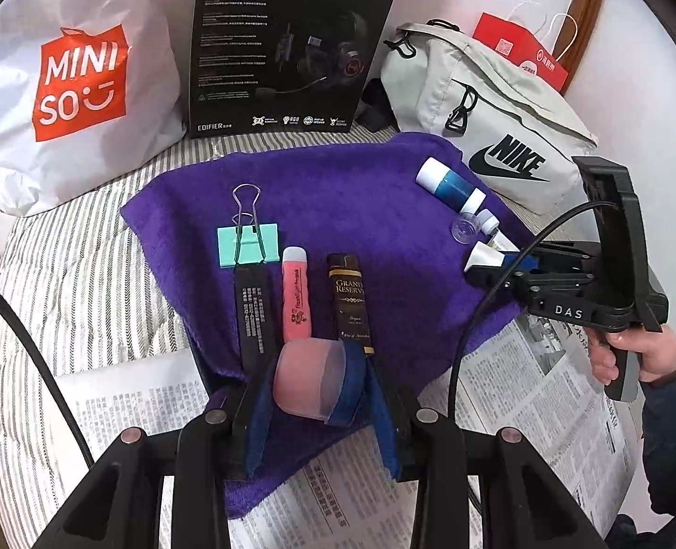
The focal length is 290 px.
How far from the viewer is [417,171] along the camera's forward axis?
1.023 feet

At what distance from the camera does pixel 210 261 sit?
0.592 ft

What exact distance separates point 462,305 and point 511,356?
0.066m

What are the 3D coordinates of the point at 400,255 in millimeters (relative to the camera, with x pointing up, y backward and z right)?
(16, -232, 52)

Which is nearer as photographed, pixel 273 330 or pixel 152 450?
pixel 152 450

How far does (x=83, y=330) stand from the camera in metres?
0.134

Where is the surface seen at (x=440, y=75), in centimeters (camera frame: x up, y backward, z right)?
(24.5, -27.7, 13.0)

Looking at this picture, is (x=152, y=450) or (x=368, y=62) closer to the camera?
(x=152, y=450)

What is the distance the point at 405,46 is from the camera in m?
0.301

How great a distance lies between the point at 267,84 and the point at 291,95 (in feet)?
0.111

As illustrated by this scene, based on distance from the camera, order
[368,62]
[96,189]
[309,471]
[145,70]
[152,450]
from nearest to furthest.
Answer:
[152,450] → [309,471] → [145,70] → [96,189] → [368,62]

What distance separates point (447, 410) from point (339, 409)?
10.8 cm

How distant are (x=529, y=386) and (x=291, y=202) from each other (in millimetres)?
260

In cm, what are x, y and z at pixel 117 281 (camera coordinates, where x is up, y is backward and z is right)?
(-0.3, -16.1, -15.6)

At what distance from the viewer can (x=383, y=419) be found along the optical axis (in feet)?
0.271

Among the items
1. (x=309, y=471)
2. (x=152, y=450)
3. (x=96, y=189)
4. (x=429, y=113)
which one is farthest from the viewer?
(x=429, y=113)

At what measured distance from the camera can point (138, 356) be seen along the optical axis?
0.456 ft

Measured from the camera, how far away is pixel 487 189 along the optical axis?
298 millimetres

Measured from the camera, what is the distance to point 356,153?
0.266 metres

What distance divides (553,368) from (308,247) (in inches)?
10.04

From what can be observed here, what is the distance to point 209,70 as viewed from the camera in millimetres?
218

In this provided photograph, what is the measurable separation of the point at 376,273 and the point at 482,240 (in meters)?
0.147

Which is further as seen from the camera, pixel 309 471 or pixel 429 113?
pixel 429 113
